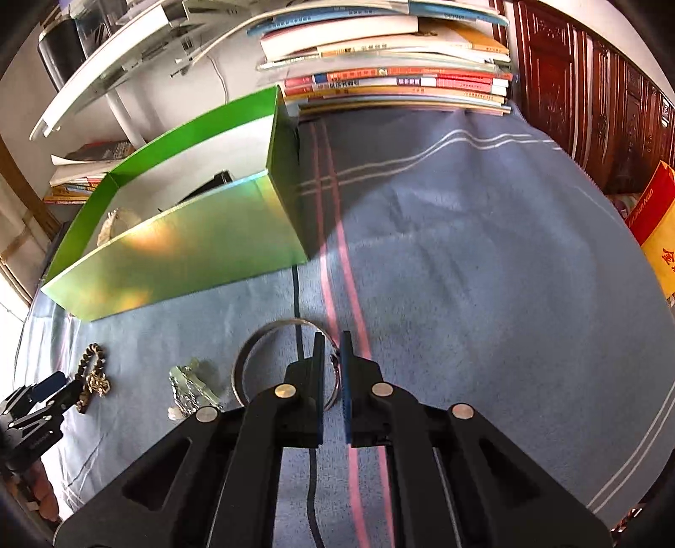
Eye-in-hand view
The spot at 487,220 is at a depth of 158 mm.
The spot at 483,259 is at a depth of 143 mm.
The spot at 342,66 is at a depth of 216 mm.
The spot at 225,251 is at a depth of 146 mm.
